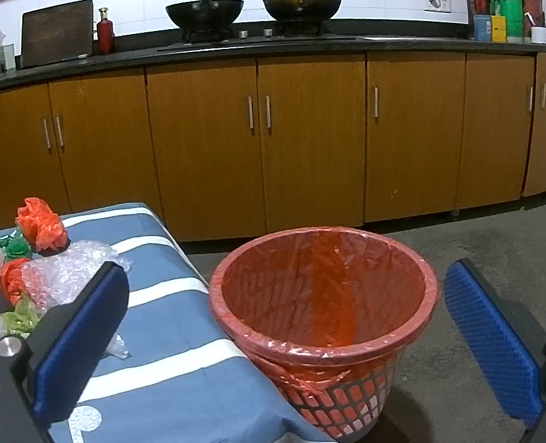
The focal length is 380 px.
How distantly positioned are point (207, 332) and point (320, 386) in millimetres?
128

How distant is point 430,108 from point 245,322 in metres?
1.099

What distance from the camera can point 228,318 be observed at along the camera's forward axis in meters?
0.398

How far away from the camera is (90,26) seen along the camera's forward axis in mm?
1478

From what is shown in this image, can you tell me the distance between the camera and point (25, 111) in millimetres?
1147

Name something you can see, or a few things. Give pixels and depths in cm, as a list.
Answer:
- orange-lined trash basket (322, 301): 61.5 cm

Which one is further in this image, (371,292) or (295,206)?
(295,206)

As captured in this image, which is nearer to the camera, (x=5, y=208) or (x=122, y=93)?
(x=122, y=93)

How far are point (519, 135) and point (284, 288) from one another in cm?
133.5

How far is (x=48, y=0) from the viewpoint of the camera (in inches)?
56.13

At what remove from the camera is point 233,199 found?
53.77 inches

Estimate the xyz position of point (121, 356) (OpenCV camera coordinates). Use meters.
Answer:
(-0.153, 0.143, 0.352)

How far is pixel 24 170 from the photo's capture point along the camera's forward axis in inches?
48.98

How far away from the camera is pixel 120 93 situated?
1.162 meters

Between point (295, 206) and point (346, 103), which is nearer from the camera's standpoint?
point (346, 103)

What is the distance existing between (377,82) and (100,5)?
4.398 ft

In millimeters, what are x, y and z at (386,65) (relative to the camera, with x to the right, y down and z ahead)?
(390, -528, 1186)

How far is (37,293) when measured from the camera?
1.201ft
